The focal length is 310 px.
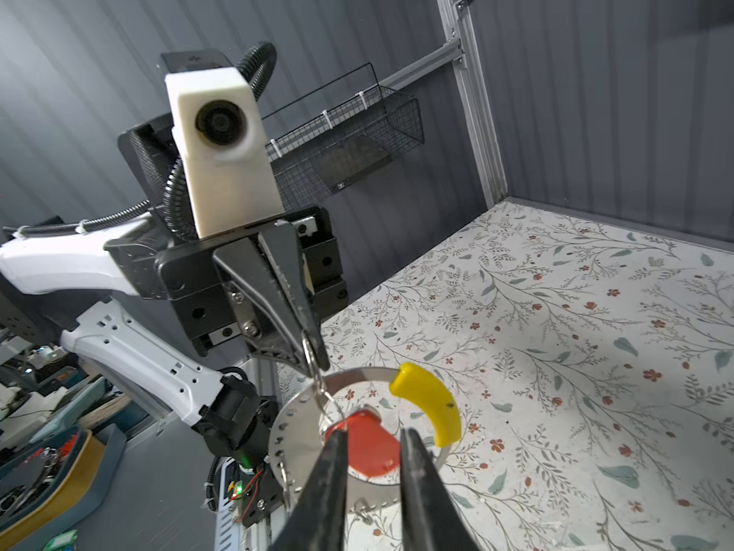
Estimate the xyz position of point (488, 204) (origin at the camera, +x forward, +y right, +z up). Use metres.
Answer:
(0.908, 0.362, 0.200)

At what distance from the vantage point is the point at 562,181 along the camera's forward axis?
0.691 metres

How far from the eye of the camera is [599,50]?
1.607ft

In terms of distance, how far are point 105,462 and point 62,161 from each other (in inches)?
22.46

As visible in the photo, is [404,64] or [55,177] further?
[404,64]

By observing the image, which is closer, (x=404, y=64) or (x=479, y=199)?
(x=404, y=64)

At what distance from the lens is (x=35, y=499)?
0.595 metres

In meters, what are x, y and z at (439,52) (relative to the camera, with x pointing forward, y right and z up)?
(0.701, 0.168, 0.484)

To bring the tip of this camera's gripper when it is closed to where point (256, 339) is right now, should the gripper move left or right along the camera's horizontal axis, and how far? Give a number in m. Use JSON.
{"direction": "left", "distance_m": 0.065}

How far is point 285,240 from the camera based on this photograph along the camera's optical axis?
6.65 inches

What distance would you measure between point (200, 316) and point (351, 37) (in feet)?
2.215

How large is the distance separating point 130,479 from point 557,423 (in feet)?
2.585

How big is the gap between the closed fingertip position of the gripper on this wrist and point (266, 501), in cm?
47.1

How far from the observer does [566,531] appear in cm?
30.1

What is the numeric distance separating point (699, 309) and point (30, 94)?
3.454ft

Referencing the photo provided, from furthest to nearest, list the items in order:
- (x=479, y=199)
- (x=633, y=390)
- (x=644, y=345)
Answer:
(x=479, y=199)
(x=644, y=345)
(x=633, y=390)

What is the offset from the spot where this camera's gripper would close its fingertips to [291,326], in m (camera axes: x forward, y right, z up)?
(0.037, -0.033, 0.028)

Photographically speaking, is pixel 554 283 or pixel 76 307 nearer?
pixel 76 307

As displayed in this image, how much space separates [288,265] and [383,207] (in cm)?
66.8

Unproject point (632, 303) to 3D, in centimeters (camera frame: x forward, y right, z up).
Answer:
(44.5, 39.0, -3.8)

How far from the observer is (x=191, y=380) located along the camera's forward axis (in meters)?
0.451

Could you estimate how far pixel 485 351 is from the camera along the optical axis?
497mm

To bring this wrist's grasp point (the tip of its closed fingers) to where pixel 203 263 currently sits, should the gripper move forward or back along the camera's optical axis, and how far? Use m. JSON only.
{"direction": "forward", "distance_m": 0.071}

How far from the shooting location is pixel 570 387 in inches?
15.64

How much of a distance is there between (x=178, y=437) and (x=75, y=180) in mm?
513

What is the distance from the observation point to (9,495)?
2.029 ft

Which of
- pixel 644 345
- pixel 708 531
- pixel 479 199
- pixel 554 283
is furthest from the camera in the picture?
pixel 479 199
